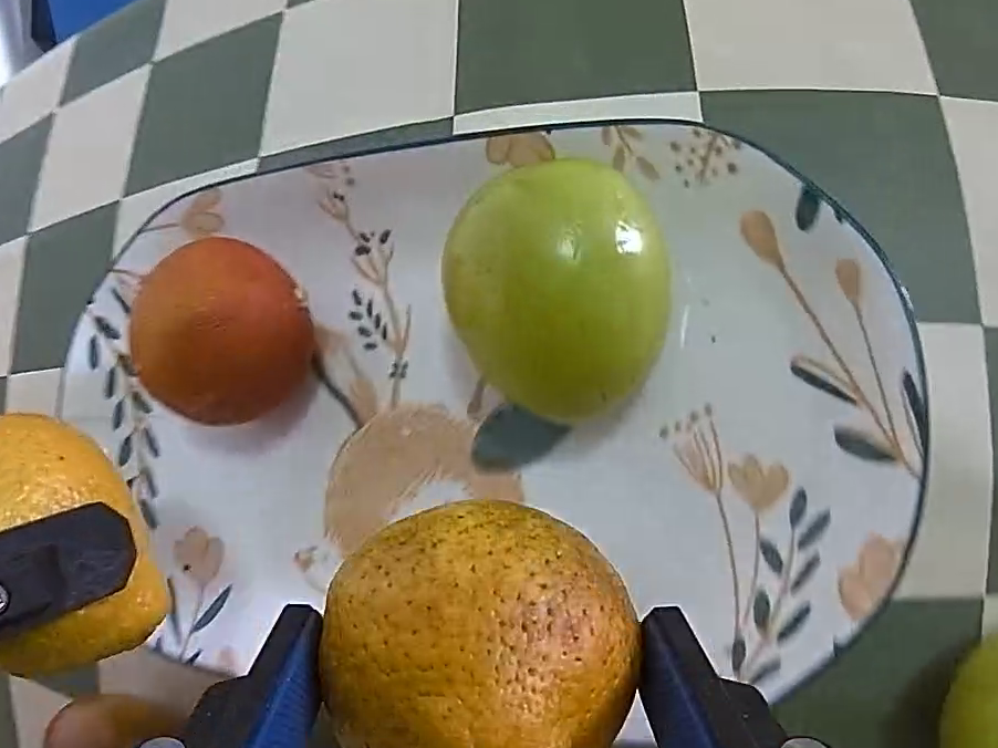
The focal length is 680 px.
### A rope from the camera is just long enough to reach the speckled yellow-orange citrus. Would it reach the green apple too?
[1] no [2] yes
1

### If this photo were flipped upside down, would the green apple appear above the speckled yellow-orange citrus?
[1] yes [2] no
2

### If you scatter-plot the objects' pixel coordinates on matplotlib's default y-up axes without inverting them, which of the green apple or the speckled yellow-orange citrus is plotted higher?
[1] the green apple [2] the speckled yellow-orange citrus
2

